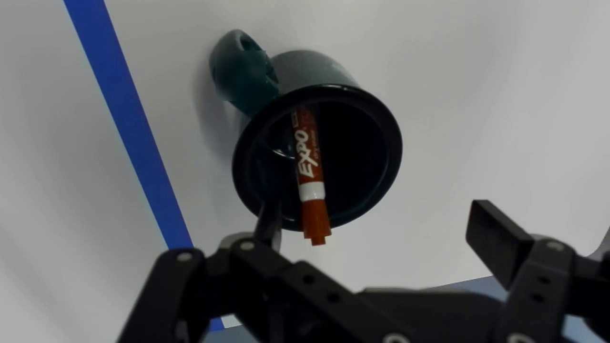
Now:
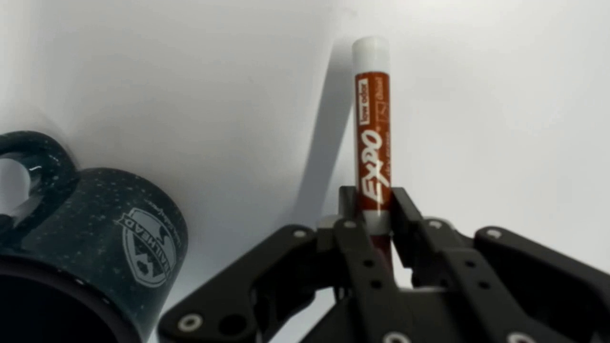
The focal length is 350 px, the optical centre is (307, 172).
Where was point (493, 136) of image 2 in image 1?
out of view
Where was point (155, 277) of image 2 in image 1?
hidden
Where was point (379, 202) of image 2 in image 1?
moved
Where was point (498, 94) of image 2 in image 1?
out of view
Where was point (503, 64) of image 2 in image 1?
out of view
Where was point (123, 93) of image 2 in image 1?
out of view
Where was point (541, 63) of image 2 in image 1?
out of view
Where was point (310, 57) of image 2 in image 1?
out of view
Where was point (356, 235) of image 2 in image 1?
on the gripper
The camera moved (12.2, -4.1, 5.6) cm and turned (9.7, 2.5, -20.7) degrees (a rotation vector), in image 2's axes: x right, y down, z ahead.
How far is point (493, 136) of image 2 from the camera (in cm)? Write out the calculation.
In image 1: out of view, so can't triangulate
Depth: about 21.4 cm
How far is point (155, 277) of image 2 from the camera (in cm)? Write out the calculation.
In image 1: hidden, so can't triangulate
Depth: about 18.3 cm
